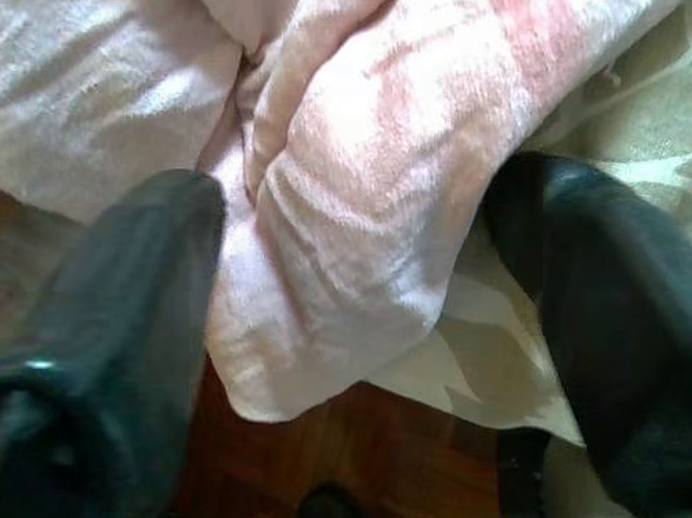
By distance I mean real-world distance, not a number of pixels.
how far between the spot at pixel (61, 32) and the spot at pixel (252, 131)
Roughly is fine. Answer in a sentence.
It comes to 3 centimeters.
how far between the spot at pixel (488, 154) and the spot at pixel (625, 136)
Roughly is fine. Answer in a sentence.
It comes to 3 centimeters.
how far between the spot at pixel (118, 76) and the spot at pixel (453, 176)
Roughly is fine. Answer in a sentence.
It comes to 6 centimeters.
